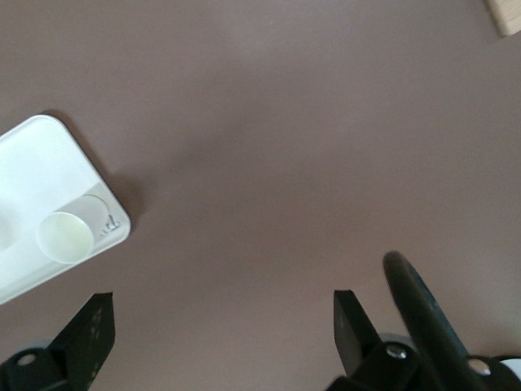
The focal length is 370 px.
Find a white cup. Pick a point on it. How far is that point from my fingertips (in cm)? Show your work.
Where the fingertips would meet: pixel (223, 296), depth ≈ 16.4 cm
White cup: pixel (67, 234), depth ≈ 49.7 cm
Forward = object depth - fingertip depth = 49.7 - 16.4 = 33.3 cm
Right of the fingertips ≈ -23.2 cm
Down from the fingertips ≈ 3.8 cm
Distance = sqrt(forward^2 + right^2 + down^2) = sqrt(33.3^2 + (-23.2)^2 + 3.8^2) = 40.8 cm
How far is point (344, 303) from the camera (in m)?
0.14
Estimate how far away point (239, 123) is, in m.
0.52
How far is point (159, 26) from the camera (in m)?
0.48
